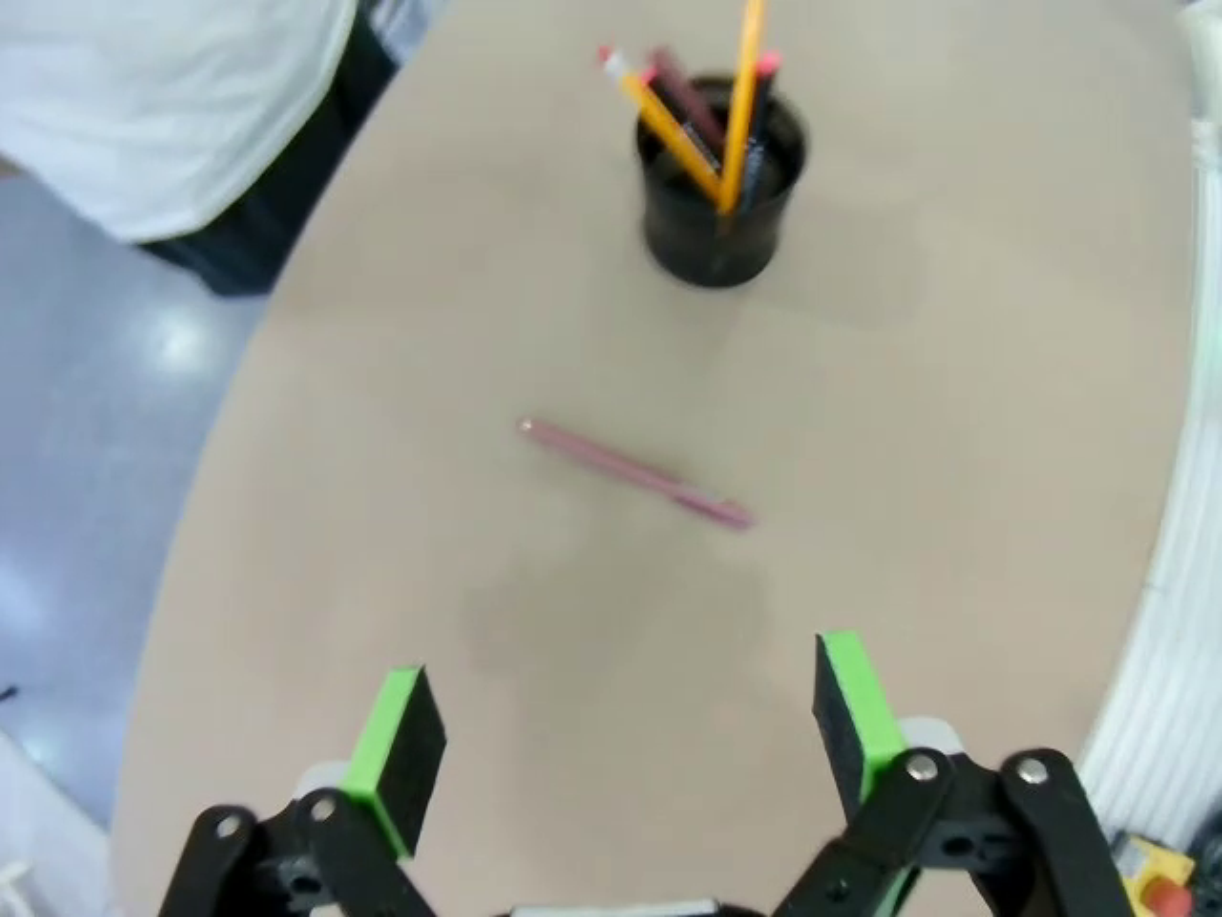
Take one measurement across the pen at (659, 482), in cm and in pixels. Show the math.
Real span ~ 14.2 cm
Edge pixels: (519, 422), (752, 523)
Span in the image = sqrt((752 - 519)**2 + (523 - 422)**2) = 254 px
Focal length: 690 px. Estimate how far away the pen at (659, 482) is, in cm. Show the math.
Distance from the camera = focal length * real span / span in the image = 690 * 14.2 / 254 = 38.6 cm
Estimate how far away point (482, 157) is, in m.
0.413
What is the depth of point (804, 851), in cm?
35.6
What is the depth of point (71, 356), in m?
1.469
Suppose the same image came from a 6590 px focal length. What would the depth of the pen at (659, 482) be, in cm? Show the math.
Distance from the camera = focal length * real span / span in the image = 6590 * 14.2 / 254 = 368.4 cm
